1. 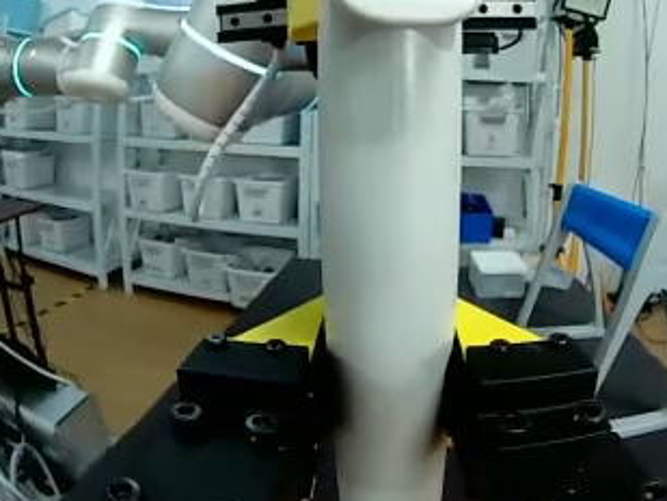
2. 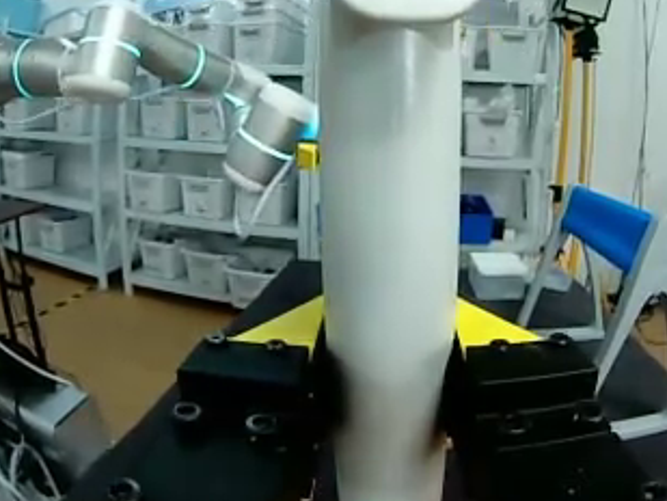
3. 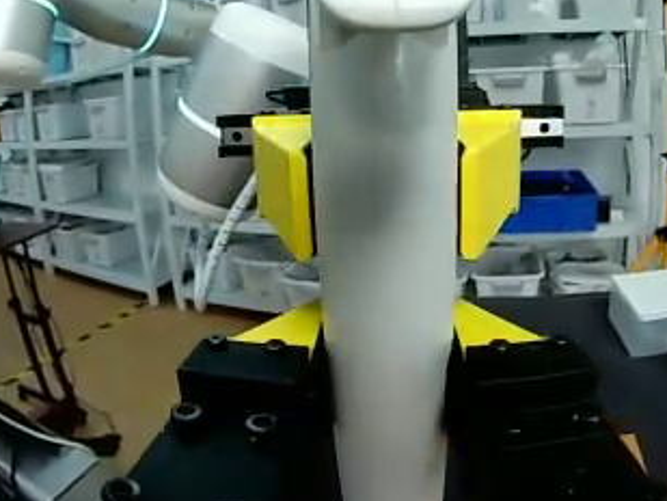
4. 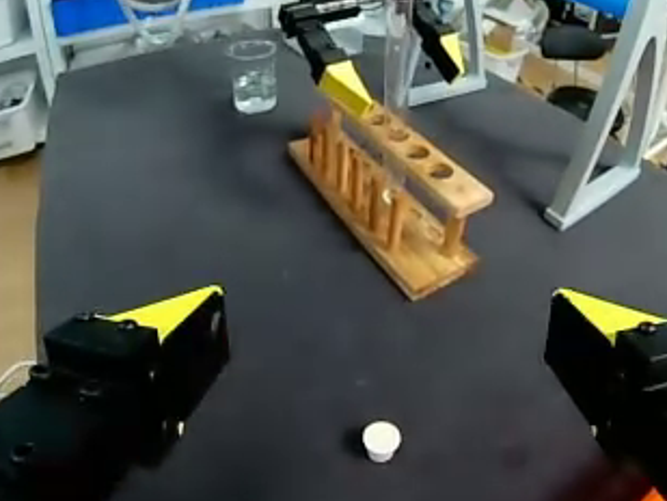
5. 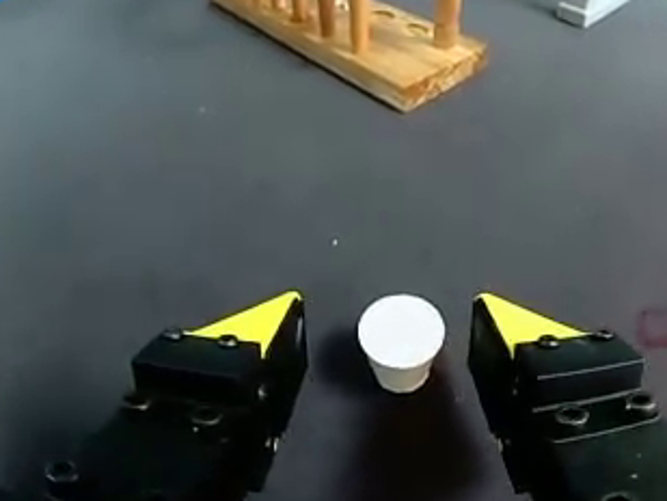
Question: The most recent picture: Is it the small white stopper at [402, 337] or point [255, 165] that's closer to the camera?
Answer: small white stopper at [402, 337]

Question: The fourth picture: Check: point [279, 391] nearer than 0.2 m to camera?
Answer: no

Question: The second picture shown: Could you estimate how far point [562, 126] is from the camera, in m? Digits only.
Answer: 1.84

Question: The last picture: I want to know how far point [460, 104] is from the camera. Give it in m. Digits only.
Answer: 0.21

